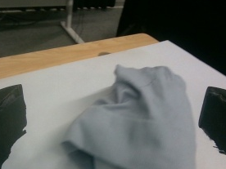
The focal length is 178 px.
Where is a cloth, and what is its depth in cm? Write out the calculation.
Location: (139, 122)
Endpoints: (73, 124), (194, 124)
Size in the image = 194 - 73 = 121 px
Physical size: about 14.0 cm
Distance = focal length * physical size / size in the image = 178 * 14.0 / 121 = 20.6 cm
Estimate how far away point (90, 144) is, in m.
0.202
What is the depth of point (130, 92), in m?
0.220
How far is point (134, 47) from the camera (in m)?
0.563
